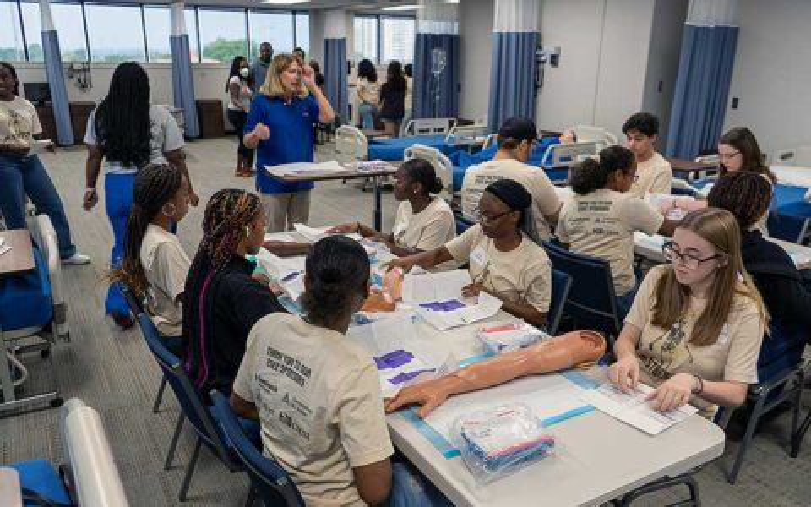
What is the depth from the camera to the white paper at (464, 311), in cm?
206.8
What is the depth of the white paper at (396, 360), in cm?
183.1
